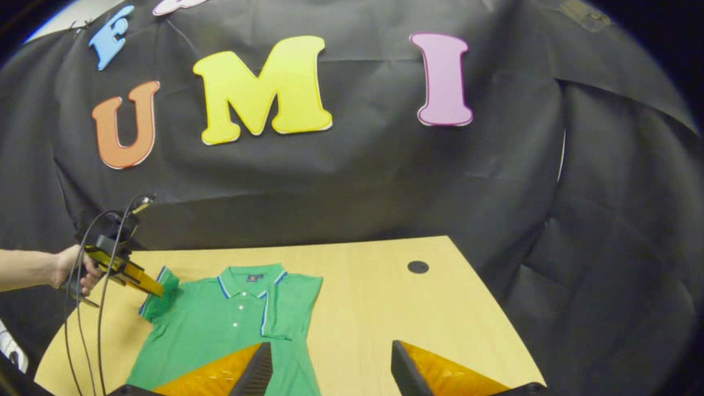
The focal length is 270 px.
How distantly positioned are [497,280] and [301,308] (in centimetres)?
74.8

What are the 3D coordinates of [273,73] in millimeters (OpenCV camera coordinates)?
(-185, -367, 569)

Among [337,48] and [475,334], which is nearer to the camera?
[475,334]

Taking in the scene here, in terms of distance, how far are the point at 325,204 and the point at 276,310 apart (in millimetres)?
345

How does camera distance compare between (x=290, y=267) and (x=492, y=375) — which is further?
(x=290, y=267)

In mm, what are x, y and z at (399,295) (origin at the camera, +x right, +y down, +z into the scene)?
(106, 231, 513)

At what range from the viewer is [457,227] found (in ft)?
2.449

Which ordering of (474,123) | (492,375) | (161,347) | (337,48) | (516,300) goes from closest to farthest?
(492,375)
(161,347)
(337,48)
(474,123)
(516,300)

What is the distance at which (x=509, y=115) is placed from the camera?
61.7 cm

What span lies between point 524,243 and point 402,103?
0.667 m

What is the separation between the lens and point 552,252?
661mm

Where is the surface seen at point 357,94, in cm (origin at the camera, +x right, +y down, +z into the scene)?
(1.9, -29.4, 60.2)

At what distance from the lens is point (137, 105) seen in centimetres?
53.7

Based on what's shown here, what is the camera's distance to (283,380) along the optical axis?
0.976 ft

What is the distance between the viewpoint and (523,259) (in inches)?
30.94

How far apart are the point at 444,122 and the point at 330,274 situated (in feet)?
1.724

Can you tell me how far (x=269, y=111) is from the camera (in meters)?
0.603

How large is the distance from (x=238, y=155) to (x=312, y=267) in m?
0.385

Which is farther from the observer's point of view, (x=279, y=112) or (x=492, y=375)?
(x=279, y=112)

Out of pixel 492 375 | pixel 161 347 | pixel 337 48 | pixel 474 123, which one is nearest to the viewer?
pixel 492 375

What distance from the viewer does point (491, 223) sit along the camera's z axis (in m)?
0.740

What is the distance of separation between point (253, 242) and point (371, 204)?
0.368m

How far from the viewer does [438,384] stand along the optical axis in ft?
0.263
